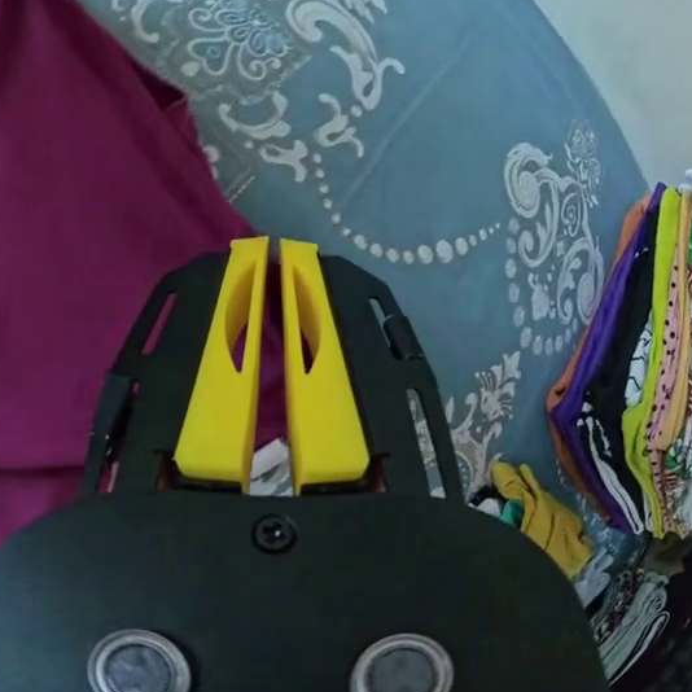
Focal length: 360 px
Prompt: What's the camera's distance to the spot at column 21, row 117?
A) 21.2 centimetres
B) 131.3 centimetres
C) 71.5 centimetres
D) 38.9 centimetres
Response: A

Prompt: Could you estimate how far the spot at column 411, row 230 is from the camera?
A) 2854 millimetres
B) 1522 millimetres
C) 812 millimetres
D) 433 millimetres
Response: D

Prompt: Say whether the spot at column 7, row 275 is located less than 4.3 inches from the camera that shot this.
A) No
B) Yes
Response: A

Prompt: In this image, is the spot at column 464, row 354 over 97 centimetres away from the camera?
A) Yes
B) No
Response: B

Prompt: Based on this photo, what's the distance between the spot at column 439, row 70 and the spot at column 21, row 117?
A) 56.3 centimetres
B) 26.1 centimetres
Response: A

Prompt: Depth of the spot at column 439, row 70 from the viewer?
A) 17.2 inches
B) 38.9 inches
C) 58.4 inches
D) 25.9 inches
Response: A

